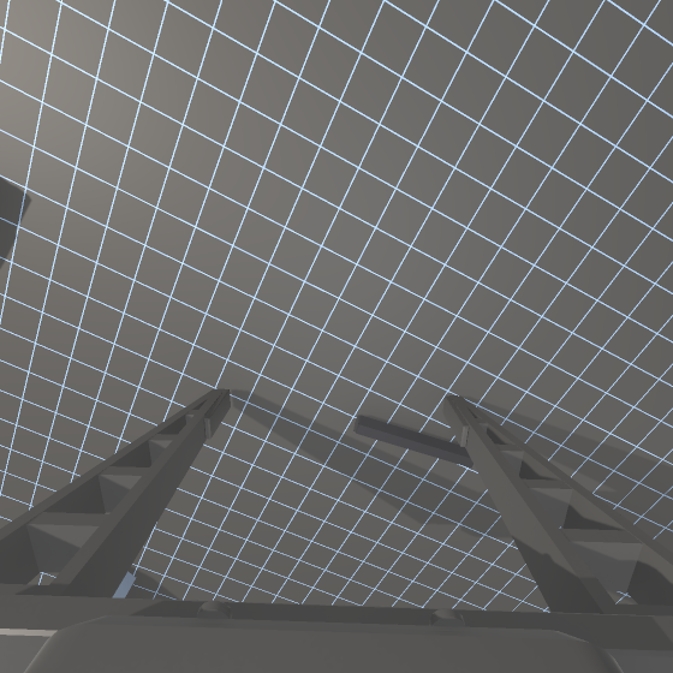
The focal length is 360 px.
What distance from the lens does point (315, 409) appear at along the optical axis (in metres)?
0.156

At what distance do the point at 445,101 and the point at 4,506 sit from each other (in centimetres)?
26.2

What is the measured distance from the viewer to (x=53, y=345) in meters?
0.148

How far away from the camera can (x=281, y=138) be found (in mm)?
121

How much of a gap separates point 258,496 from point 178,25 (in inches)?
7.22

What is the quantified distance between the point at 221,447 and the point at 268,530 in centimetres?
5.2

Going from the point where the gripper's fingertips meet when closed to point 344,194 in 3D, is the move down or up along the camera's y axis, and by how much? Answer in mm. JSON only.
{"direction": "up", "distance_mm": 77}

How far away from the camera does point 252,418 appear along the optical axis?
15.8cm

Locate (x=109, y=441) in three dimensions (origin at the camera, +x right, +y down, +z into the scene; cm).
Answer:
(-10.3, 4.8, 16.3)

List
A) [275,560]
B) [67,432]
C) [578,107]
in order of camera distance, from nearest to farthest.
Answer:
[578,107], [67,432], [275,560]

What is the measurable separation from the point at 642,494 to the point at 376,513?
12.3cm

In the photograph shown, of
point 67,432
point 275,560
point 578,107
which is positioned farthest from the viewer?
point 275,560

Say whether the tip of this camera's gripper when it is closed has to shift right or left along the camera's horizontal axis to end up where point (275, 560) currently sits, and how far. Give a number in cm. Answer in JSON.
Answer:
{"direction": "left", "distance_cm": 3.1}

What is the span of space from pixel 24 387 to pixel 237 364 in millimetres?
94

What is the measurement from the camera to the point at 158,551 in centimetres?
18.5

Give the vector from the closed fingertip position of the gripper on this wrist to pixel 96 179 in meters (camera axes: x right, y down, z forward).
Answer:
(-0.084, -0.082, -0.022)

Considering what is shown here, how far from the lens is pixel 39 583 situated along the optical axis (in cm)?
19.5

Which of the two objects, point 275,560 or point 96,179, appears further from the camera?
point 275,560

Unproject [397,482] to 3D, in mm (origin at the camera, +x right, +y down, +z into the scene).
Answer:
(28, 68, 168)

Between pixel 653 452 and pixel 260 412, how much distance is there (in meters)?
0.174

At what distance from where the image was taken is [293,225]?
5.14 inches

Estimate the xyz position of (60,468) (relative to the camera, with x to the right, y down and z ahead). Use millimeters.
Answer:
(-129, 62, 169)

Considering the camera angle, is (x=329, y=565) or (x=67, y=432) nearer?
(x=67, y=432)

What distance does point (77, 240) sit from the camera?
0.134 m

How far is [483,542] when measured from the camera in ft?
0.587

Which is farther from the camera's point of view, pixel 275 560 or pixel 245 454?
pixel 275 560

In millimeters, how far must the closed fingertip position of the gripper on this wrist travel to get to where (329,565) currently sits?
99
